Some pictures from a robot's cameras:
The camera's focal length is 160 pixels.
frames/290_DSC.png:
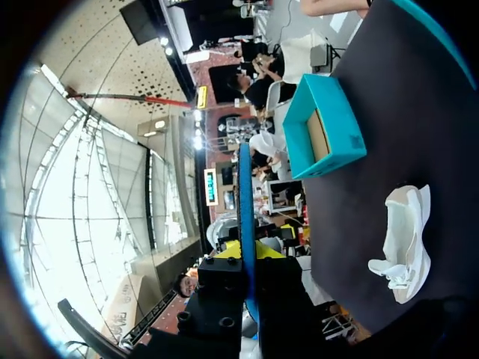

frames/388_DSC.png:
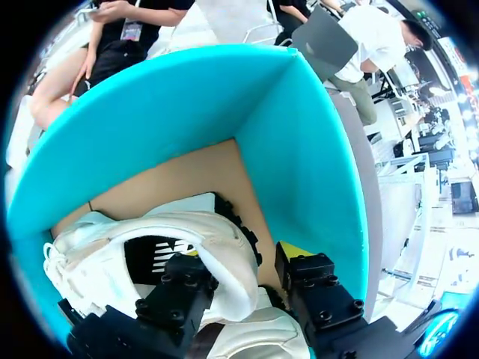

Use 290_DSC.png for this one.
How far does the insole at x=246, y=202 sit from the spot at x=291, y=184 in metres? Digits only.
2.72
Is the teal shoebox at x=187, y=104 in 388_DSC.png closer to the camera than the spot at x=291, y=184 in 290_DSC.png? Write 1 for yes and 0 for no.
1
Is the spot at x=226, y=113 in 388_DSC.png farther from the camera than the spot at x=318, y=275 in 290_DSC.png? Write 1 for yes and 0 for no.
0
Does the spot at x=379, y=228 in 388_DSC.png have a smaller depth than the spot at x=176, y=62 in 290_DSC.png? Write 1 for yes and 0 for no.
1
